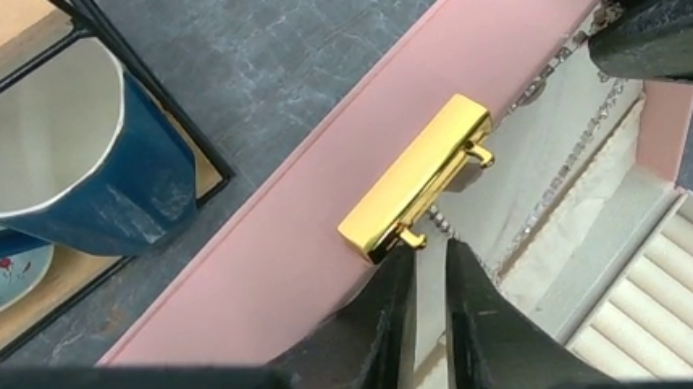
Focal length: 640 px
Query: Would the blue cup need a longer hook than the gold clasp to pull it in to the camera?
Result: yes
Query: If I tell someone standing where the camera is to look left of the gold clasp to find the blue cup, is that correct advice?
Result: yes
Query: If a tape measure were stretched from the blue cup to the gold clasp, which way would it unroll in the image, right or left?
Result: right
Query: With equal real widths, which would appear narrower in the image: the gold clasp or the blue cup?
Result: the blue cup
